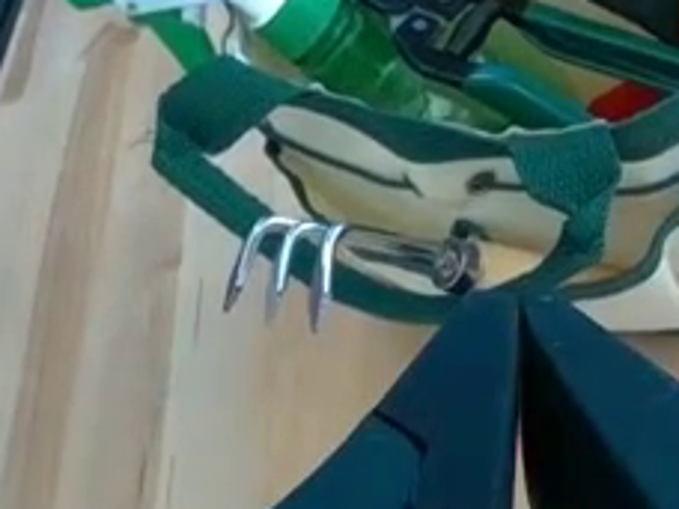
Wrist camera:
Could you check if the spot at <332, 34> is closer to the camera than 52 cm? Write 1 for yes and 0 for no. Answer: 1
depth from camera for the spot at <46, 200>
(Unit: centimetres) Answer: 52.4
please estimate depth for the spot at <28, 174>
(Unit: centimetres) Answer: 54.5
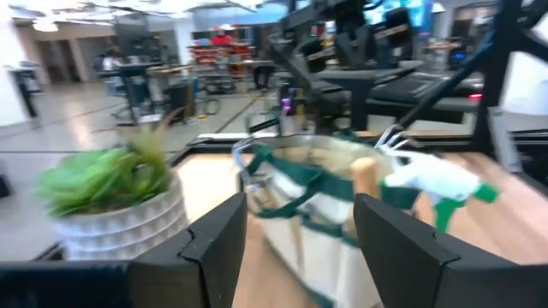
Could you check if the spot at <371, 119> is closer to the camera than 60 cm? Write 1 for yes and 0 for no. Answer: 0
depth from camera for the spot at <524, 197>
(Unit: centimetres) Answer: 45.8
please estimate depth for the spot at <367, 160>
(Unit: centimetres) Answer: 21.0
